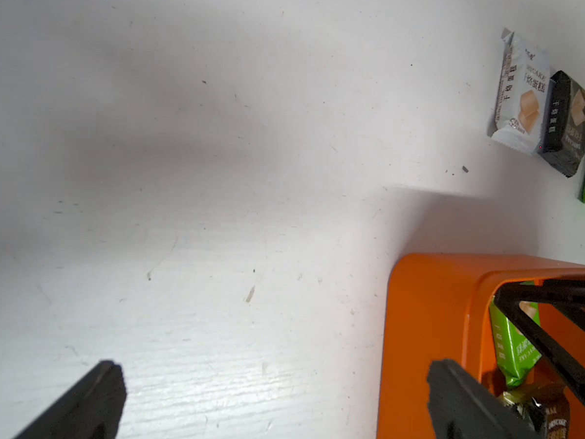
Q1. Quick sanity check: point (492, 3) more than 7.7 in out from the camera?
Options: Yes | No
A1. Yes

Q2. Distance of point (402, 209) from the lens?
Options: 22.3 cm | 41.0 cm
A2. 22.3 cm

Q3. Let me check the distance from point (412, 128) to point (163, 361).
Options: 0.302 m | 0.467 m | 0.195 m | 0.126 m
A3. 0.195 m

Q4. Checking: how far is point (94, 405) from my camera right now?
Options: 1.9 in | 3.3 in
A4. 3.3 in

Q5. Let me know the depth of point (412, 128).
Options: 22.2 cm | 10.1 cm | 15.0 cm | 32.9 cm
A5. 22.2 cm

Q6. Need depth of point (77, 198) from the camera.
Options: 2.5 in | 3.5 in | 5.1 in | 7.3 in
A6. 5.1 in

